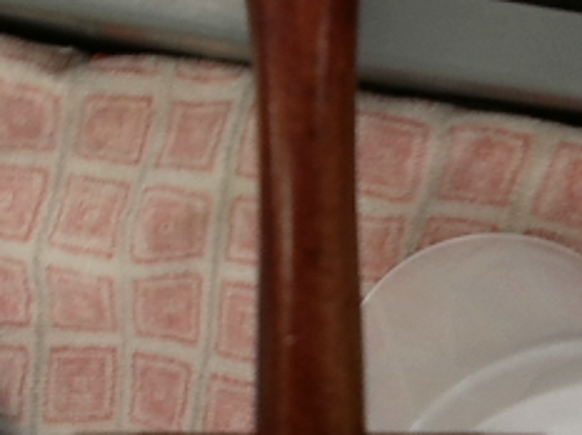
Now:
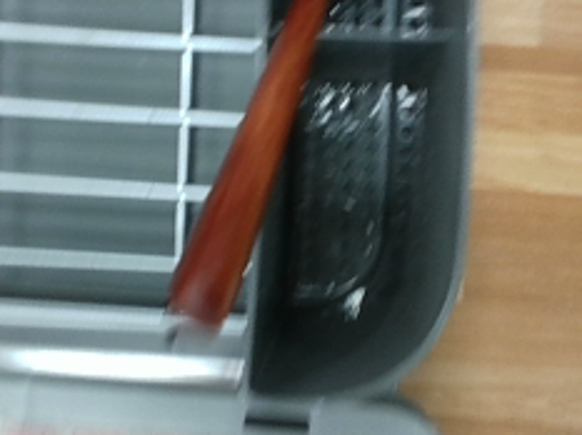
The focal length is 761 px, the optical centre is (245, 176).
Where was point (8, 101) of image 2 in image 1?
out of view
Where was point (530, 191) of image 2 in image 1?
out of view
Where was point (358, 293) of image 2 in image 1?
out of view
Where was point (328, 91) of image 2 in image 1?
out of view
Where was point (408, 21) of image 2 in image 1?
out of view
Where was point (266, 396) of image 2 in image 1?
out of view
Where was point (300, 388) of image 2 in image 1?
out of view
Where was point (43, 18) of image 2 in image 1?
out of view
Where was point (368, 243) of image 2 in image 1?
out of view
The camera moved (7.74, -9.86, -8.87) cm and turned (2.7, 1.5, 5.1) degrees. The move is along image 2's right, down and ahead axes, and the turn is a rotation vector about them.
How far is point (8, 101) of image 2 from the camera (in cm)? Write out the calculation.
Match in image 1: out of view, so can't triangulate
Depth ≈ 32.1 cm
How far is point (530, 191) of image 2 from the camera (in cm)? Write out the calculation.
Match in image 1: out of view, so can't triangulate
Depth ≈ 34.9 cm
